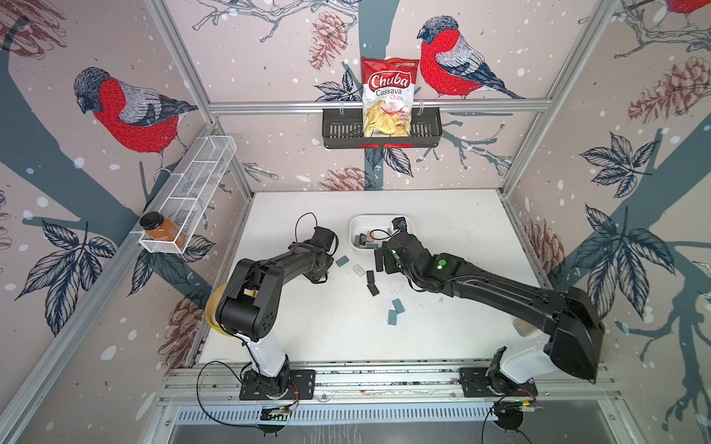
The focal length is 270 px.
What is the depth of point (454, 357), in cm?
79.9
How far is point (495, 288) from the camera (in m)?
0.50
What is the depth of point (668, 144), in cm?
60.4
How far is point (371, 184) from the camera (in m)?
1.26
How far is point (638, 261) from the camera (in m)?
0.68
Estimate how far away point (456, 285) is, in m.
0.53
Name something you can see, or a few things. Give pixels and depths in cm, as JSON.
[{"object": "blue eraser", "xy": [398, 306], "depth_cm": 89.3}, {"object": "Chuba cassava chips bag", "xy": [388, 84], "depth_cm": 86.6}, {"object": "blue eraser", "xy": [342, 260], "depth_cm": 99.9}, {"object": "orange spice jar black lid", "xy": [157, 226], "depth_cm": 60.2}, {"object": "dark grey eraser", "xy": [373, 289], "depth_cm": 92.6}, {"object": "white eraser", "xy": [356, 268], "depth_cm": 98.0}]
